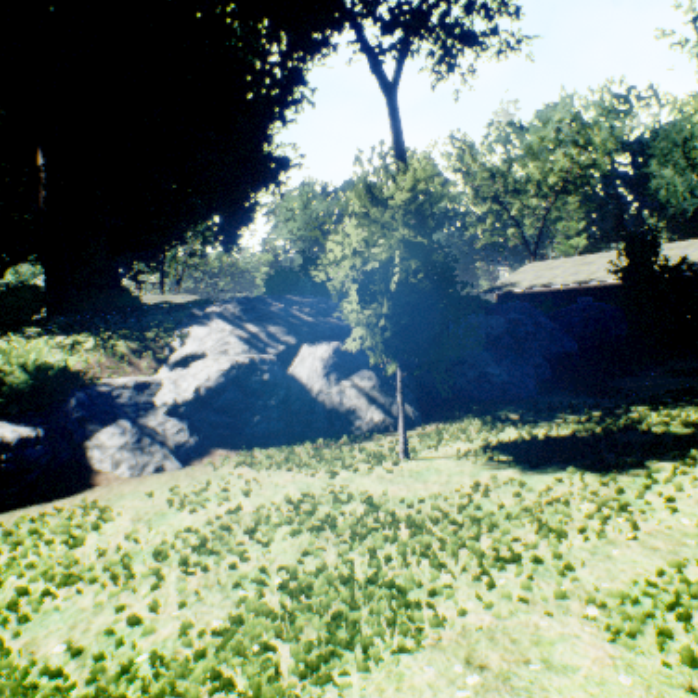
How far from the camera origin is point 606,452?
9.22 metres

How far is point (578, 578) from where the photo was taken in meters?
5.15

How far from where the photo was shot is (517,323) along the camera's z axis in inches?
669

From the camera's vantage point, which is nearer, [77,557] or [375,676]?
[375,676]

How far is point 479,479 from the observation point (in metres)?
8.33

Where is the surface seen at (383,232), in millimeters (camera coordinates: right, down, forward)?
(577, -1942, 9551)

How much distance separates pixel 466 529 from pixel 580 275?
118 feet

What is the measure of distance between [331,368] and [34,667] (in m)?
8.36

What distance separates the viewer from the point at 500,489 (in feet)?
25.7

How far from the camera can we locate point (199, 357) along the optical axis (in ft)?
41.5

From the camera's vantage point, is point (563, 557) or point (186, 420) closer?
point (563, 557)

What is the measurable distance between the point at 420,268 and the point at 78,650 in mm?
6383

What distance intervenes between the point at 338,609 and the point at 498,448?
5669 mm

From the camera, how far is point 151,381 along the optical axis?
1193 centimetres

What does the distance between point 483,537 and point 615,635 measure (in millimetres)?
2138

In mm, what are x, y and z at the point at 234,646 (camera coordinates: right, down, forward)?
(-801, 2086, 4621)

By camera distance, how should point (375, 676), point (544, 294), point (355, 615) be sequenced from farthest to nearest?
point (544, 294)
point (355, 615)
point (375, 676)

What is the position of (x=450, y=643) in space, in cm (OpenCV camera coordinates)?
(71, 199, 439)

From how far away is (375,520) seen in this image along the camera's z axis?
7.00 m

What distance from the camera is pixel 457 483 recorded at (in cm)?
826

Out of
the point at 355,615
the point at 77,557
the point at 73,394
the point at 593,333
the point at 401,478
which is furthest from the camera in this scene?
the point at 593,333

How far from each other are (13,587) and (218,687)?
3.07 metres

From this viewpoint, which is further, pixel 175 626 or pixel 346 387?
pixel 346 387
